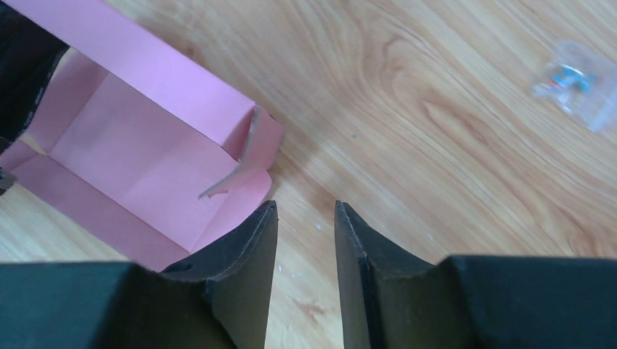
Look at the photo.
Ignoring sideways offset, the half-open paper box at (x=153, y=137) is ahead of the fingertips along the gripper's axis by 7.4 centimetres.
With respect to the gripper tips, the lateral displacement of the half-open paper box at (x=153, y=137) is 10.0 centimetres to the left.
